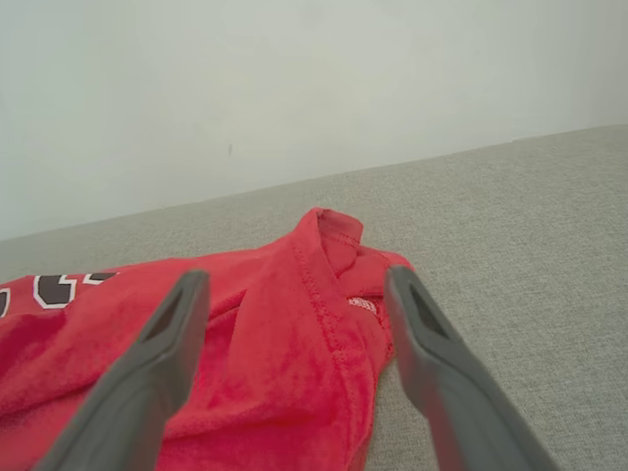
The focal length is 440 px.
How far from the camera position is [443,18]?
55.8 centimetres

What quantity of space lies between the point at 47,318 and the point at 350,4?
1.591 feet

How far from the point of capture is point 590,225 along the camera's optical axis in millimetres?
299

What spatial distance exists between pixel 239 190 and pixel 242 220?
0.267m

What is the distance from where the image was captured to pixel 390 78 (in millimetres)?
589

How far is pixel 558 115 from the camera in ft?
2.000

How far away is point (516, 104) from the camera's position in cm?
60.3

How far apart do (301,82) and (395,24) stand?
13.4cm

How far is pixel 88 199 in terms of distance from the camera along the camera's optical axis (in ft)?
2.158

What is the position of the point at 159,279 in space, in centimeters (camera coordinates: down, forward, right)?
(2.9, 28.5, -10.0)

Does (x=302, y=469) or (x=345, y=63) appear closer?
(x=302, y=469)

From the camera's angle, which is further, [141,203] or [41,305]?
[141,203]

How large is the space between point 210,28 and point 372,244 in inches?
15.51

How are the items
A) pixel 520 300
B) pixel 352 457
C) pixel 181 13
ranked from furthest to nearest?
pixel 181 13, pixel 520 300, pixel 352 457

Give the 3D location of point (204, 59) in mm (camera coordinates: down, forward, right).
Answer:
(-222, 577, -138)

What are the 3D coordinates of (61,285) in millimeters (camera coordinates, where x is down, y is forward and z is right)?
(32, 275, -160)

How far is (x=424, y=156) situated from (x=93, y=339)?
509 millimetres

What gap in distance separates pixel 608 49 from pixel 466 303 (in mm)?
513

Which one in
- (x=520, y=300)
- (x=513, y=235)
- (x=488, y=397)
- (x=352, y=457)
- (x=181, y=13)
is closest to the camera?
(x=488, y=397)

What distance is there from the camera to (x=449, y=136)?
0.622m

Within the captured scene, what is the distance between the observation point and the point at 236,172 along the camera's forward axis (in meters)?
0.643

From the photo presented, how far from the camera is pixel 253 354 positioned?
0.662ft

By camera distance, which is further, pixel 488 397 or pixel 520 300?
pixel 520 300
